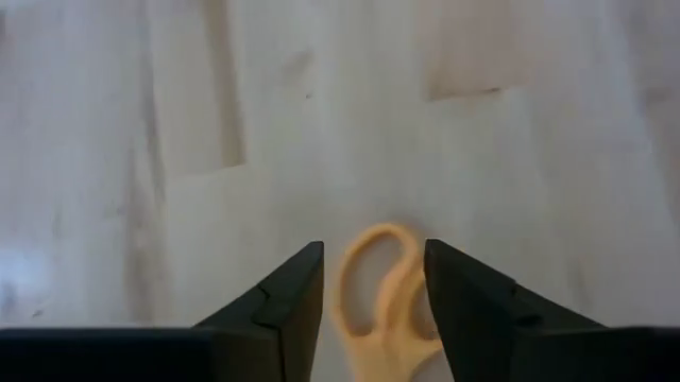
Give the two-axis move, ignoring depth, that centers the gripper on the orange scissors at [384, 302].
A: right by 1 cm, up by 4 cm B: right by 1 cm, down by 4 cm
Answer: B: right by 1 cm, down by 4 cm
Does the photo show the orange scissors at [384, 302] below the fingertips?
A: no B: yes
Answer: B: yes
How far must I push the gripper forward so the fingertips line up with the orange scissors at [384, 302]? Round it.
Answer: 2 cm.
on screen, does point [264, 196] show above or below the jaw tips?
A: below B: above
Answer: B: above
